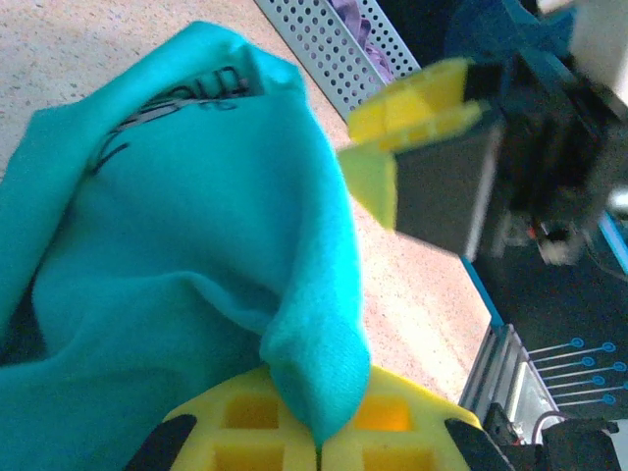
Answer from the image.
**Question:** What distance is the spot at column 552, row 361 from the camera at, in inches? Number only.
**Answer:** 26.6

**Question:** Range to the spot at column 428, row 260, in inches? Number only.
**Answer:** 22.5

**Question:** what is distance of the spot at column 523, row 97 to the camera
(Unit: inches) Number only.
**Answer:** 5.4

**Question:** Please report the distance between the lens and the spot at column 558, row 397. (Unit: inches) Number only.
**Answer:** 27.0

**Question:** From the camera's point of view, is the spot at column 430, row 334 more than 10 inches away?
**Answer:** Yes.

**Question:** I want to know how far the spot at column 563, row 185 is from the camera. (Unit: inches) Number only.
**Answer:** 5.3

